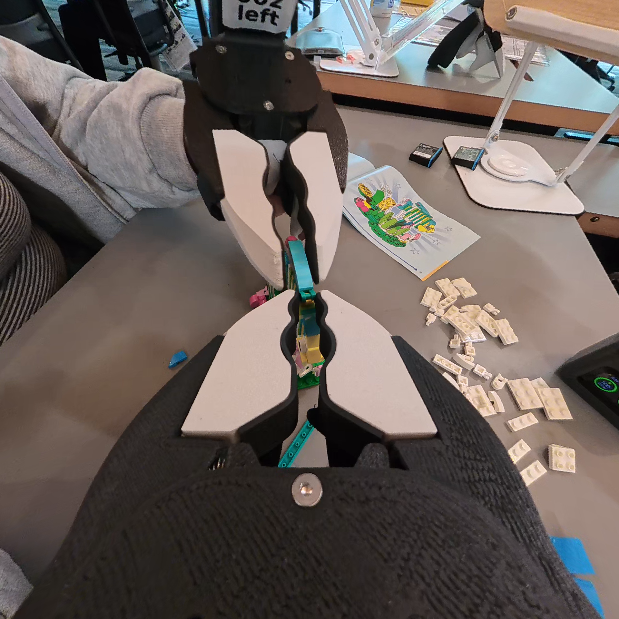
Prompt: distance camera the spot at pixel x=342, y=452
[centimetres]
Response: 18.8 centimetres

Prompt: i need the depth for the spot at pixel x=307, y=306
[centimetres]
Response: 13.9 centimetres

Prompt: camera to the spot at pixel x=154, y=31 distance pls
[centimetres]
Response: 199.1 centimetres

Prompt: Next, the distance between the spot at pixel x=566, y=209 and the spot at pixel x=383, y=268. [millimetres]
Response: 314 millimetres

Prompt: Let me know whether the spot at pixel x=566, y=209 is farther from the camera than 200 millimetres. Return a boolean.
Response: true

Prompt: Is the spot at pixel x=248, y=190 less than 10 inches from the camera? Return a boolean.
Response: true

